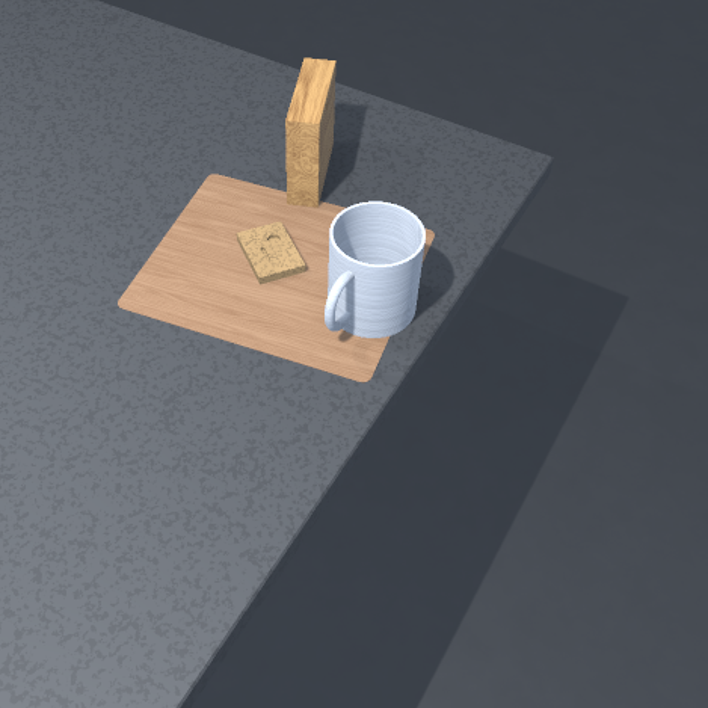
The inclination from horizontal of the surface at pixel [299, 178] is 90°.
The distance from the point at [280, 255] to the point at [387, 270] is 0.166 m.
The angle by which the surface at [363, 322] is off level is 90°.
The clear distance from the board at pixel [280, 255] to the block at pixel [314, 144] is 0.039 m.
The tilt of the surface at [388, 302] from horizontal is 90°.
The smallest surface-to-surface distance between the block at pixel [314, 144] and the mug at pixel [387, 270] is 0.112 m.
